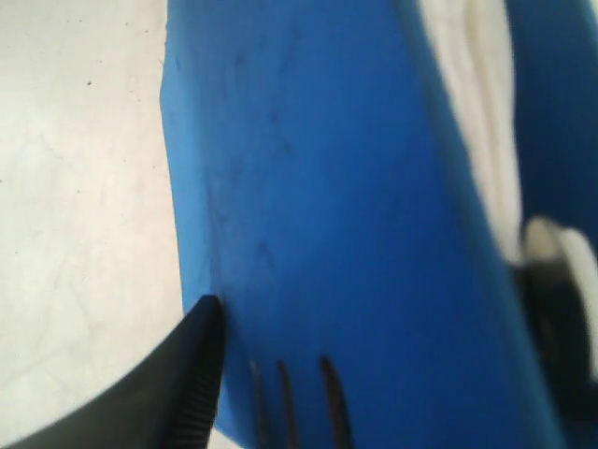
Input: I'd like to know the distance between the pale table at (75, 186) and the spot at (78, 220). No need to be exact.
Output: approx. 1 inch
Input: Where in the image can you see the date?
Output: not found
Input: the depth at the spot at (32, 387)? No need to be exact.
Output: approx. 10 inches
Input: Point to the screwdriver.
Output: can't see any screwdriver
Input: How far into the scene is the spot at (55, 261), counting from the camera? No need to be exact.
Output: approx. 10 inches
